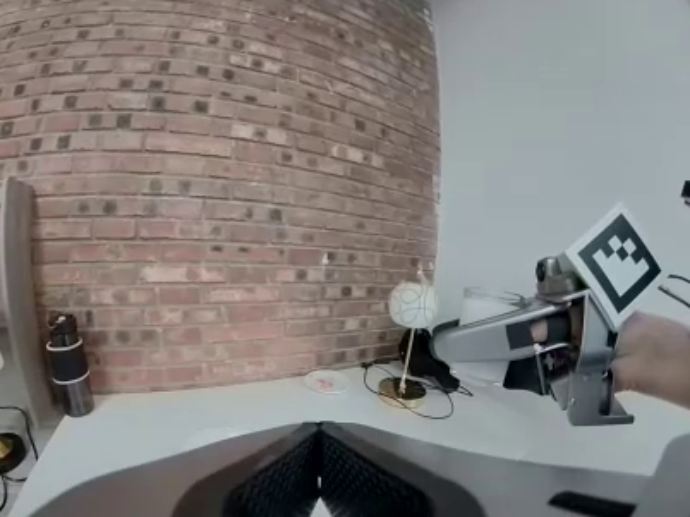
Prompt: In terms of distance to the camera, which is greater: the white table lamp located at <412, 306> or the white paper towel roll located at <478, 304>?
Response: The white table lamp.

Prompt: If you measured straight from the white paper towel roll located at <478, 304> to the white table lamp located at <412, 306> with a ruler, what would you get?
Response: 42.1 centimetres.

